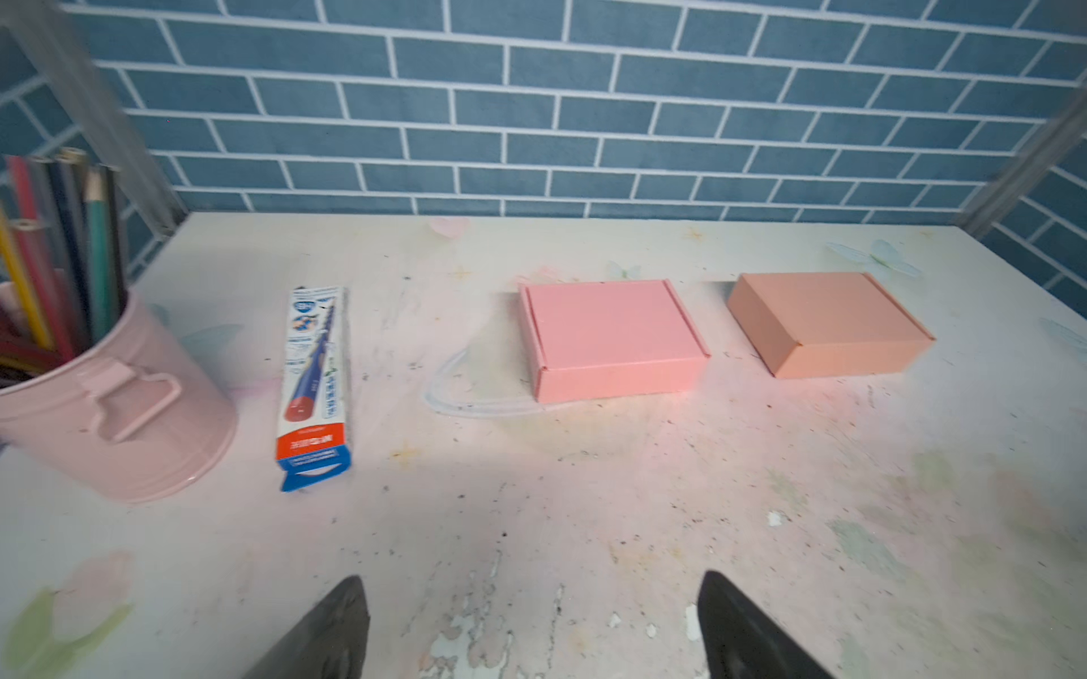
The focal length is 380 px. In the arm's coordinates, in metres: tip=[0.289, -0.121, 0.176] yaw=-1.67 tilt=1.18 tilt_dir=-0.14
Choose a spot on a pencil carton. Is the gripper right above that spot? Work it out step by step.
Pencil carton: at (311, 444)
Where the gripper would land: (493, 669)
Error right in the picture ≈ -0.141 m
Error up in the picture ≈ 0.125 m
Picture right, in the arm's axes = (cos(yaw), sin(yaw)) = (cos(-1.67), sin(-1.67)) = (-0.099, -0.995)
Picture up, in the arm's axes = (-sin(yaw), cos(yaw)) = (0.995, -0.099)
Move = error right × picture right + error up × picture up = -0.141 × (-0.099, -0.995) + 0.125 × (0.995, -0.099) = (0.138, 0.128) m
New position = tip + move = (0.289, -0.121) + (0.138, 0.128) = (0.427, 0.007) m
Distance to move = √(0.138² + 0.128²) = 0.188 m
Lined up (within 0.02 m)? 0.188 ≥ 0.02, so no
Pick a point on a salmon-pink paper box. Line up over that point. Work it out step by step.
Salmon-pink paper box: at (613, 340)
Where the gripper would land: (493, 669)
Error right in the picture ≈ 0.090 m
Error up in the picture ≈ 0.212 m
Picture right, in the arm's axes = (cos(yaw), sin(yaw)) = (cos(-1.67), sin(-1.67)) = (-0.099, -0.995)
Picture up, in the arm's axes = (-sin(yaw), cos(yaw)) = (0.995, -0.099)
Move = error right × picture right + error up × picture up = 0.090 × (-0.099, -0.995) + 0.212 × (0.995, -0.099) = (0.202, -0.111) m
New position = tip + move = (0.289, -0.121) + (0.202, -0.111) = (0.491, -0.232) m
Distance to move = √(0.202² + (-0.111)²) = 0.230 m
Lined up to begin with (within 0.02 m)? 0.230 ≥ 0.02, so no
